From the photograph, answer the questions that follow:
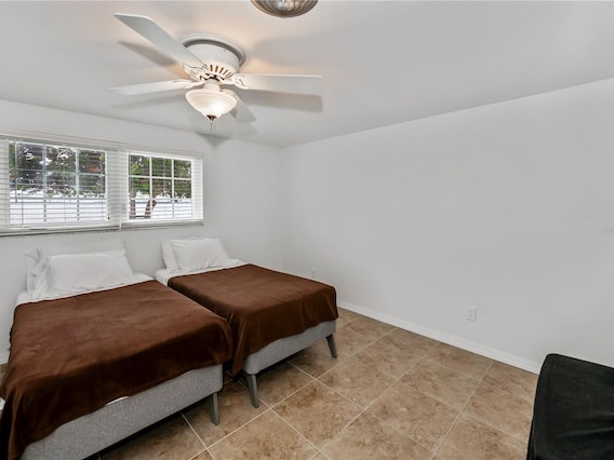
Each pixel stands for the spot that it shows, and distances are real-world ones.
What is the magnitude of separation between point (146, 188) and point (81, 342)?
2122 millimetres

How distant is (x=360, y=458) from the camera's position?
1580mm

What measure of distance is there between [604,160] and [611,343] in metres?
1.32

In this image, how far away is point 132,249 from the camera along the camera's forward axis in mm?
3059

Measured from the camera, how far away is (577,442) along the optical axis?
3.08ft

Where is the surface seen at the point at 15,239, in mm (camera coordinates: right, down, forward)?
(-2549, 80, 2381)

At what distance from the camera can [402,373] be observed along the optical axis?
2.39 meters

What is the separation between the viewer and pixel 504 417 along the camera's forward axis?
75.3 inches

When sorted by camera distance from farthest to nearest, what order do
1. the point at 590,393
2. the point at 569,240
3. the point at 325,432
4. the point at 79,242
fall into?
the point at 79,242, the point at 569,240, the point at 325,432, the point at 590,393

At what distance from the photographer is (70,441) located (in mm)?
1253

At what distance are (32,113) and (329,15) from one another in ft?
9.05

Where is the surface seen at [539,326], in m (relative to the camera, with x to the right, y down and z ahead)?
(1.89, 0.79, 2.41)

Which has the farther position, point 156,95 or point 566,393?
point 156,95

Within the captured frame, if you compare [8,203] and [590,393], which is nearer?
[590,393]

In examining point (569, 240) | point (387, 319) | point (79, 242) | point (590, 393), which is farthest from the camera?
point (387, 319)

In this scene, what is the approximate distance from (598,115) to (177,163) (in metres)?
3.91

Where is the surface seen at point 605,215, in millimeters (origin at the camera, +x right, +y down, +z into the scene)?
(2137, -105, 2138)

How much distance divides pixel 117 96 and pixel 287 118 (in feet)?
5.00

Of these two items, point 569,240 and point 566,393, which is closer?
point 566,393

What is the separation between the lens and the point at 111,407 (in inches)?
54.0

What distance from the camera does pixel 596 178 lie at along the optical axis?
2162mm

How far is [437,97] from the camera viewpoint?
242cm

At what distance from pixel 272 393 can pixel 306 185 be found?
2.82 metres
